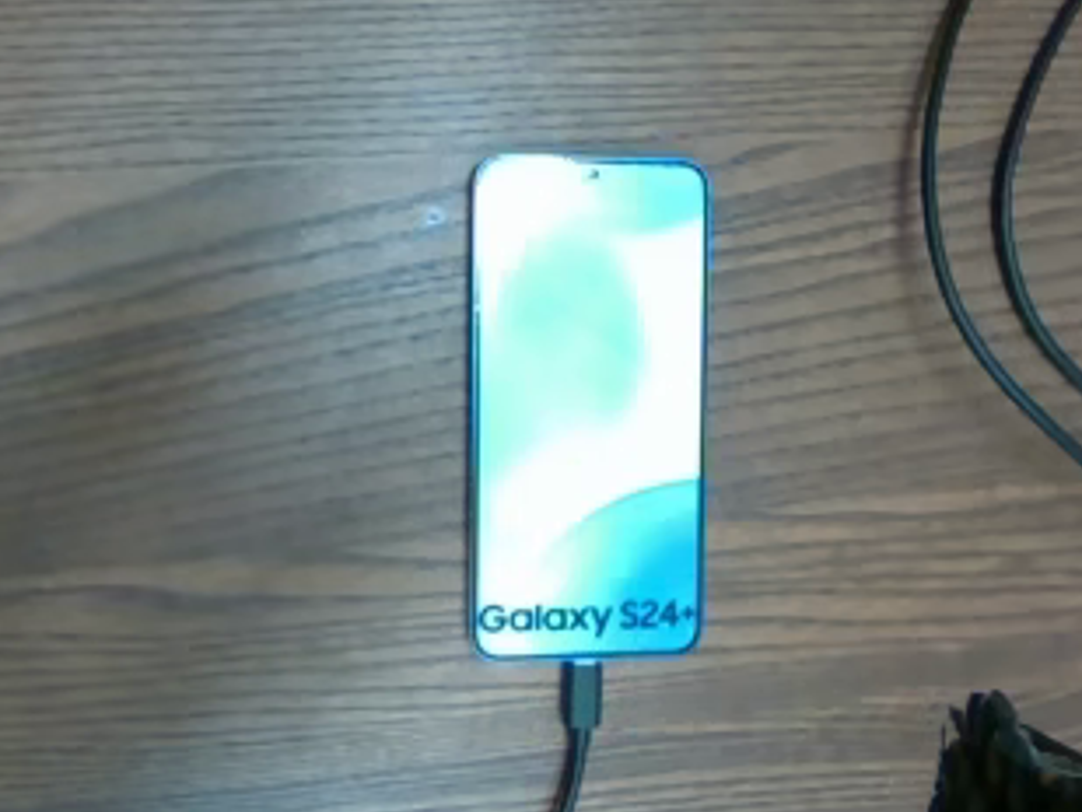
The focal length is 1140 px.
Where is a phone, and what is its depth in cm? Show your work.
Pixel: (590, 225)
Opposite edges: (590, 159), (590, 656)
Size in pixels = 656 − 159 = 497 px
Real size ≈ 15.7 cm
Depth = focal length × real size ÷ size in pixels = 1140 × 15.7 ÷ 497 = 36.0 cm
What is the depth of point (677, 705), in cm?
37.6
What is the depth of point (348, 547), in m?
0.359
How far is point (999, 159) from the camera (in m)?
0.380
